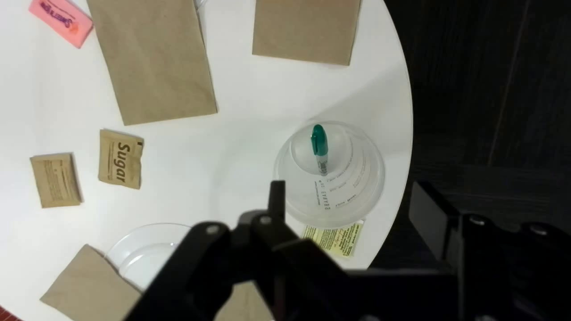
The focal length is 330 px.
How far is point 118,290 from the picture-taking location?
0.411 meters

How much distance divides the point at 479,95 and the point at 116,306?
3.799 ft

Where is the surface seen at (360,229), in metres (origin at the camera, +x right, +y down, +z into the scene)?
(0.089, 0.084, 0.399)

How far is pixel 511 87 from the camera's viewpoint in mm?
1077

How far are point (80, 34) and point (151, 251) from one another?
0.255 m

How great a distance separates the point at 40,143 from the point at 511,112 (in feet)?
4.169

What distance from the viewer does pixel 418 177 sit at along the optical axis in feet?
3.826

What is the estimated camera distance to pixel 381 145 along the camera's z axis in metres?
0.373

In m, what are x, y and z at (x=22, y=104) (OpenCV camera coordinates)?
(-0.293, -0.063, 0.362)

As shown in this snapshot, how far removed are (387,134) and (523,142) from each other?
1031 millimetres

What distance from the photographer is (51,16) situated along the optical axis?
33.8cm

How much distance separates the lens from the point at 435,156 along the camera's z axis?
1.145m

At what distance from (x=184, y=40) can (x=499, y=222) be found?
1282 mm

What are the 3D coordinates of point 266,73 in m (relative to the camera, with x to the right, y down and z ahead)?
(-0.023, -0.094, 0.353)

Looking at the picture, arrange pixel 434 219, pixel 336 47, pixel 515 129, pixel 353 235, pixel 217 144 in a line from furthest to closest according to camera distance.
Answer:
pixel 515 129 > pixel 353 235 > pixel 217 144 > pixel 336 47 > pixel 434 219

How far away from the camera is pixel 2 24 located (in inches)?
13.42

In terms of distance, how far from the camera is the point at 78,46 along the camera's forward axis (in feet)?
1.133

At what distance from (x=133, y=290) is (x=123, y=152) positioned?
176mm

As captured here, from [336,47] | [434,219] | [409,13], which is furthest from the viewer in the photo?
[409,13]

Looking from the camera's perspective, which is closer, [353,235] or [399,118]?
[399,118]

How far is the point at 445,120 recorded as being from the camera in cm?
111.1

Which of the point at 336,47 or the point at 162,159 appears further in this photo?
the point at 162,159

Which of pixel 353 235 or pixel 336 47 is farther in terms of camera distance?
pixel 353 235
